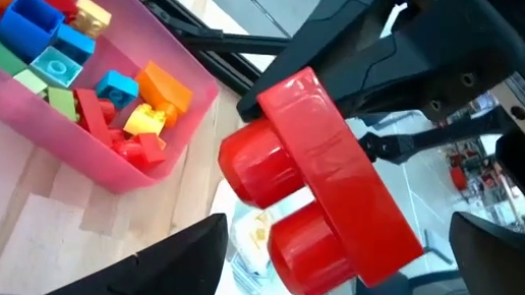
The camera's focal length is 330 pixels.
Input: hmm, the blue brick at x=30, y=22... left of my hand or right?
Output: left
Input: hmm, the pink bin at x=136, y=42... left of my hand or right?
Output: left
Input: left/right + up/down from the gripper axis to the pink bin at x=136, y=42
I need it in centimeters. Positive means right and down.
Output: [-23.0, -6.4]
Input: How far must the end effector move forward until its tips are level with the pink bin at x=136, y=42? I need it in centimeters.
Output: 33.8
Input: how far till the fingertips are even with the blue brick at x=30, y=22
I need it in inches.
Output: 8.0
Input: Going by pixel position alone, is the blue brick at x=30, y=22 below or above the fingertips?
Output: above
